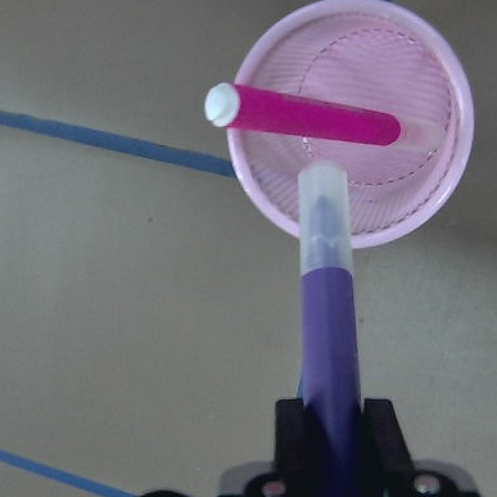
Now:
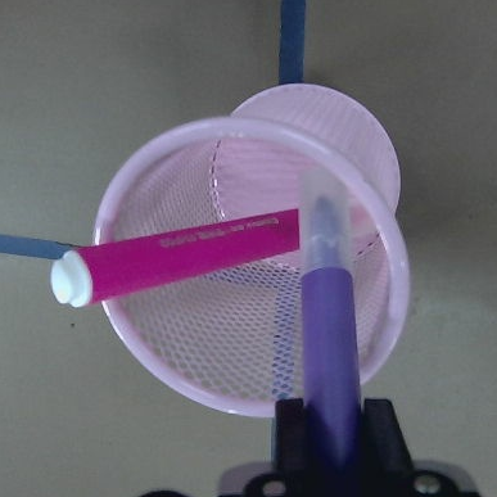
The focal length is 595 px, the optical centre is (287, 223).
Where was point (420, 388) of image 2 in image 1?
[445, 302]
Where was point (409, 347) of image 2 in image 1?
[441, 263]
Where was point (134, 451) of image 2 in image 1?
[182, 343]
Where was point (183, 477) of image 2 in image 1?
[222, 371]
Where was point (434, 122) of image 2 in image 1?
[489, 68]
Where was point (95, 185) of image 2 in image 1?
[196, 96]
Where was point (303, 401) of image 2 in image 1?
on the gripper
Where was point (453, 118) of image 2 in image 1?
out of view
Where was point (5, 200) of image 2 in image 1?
[116, 102]
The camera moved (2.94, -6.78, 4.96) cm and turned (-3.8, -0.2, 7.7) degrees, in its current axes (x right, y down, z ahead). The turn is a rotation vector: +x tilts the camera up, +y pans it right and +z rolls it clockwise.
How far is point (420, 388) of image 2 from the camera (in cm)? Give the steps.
Match in image 1: (445, 302)
Lens distortion: small
With the camera's turn undone = (445, 302) rotated by (3.8, 0.2, -7.7) degrees = (453, 240)
Parallax in y = 240 − 388 = -148 px
Pixels from centre = 240 − 223 = 17 px
Depth = (focal length × move down − pixels from centre × move ahead) / parallax = (595 × (-6.78) − 17 × 4.96) / (-148) = (-4034.1 − 84.32) / (-148) = -4118.42 / (-148) = 27.8 cm
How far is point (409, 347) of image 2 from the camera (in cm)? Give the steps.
Match in image 1: (441, 263)
Lens distortion: small
With the camera's turn undone = (441, 263) rotated by (3.8, 0.2, -7.7) degrees = (444, 203)
Parallax in y = 203 − 347 = -144 px
Pixels from centre = 203 − 223 = -20 px
Depth = (focal length × move down − pixels from centre × move ahead) / parallax = (595 × (-6.78) − (-20) × 4.96) / (-144) = (-4034.1 − (-99.2)) / (-144) = -3934.9 / (-144) = 27.3 cm
